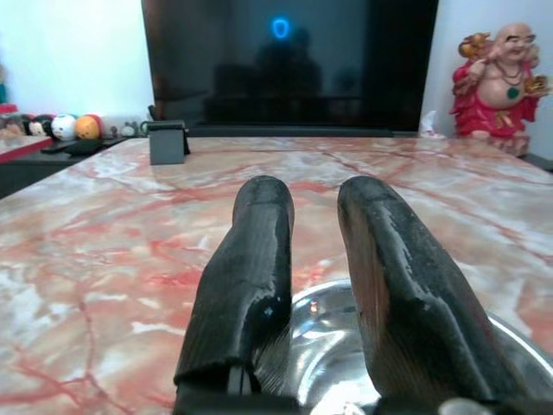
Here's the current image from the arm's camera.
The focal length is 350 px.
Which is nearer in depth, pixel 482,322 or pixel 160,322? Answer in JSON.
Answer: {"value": "pixel 482,322"}
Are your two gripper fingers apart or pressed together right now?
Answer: Apart
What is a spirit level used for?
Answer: A spirit level is used to check whether a surface is truly horizontal or vertical.
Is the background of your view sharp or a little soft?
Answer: A little soft
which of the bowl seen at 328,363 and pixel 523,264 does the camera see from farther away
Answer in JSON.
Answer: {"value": "pixel 523,264"}
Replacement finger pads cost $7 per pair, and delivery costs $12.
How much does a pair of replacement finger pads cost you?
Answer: A pair of replacement finger pads costs $7.
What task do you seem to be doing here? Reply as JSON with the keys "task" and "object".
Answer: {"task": "reaching over or handling a dish on the table", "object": "shiny metal bowl"}
